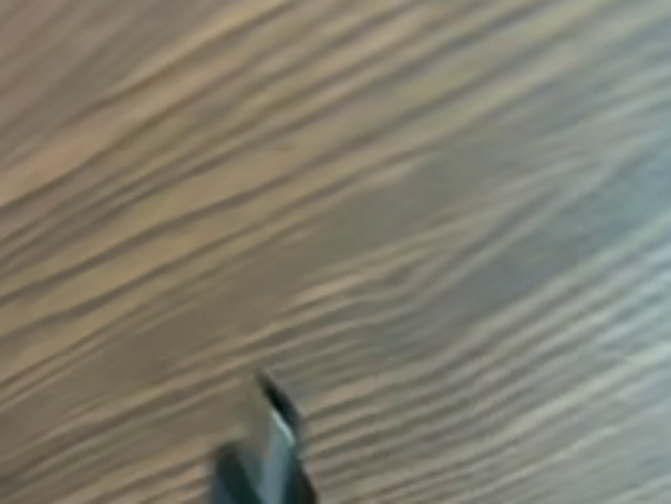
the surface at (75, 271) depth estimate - 10.8 inches
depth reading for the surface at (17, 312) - 11.2 inches
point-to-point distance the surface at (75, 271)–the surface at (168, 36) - 2.4 inches
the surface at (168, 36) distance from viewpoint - 10.2 inches
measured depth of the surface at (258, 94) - 9.6 inches
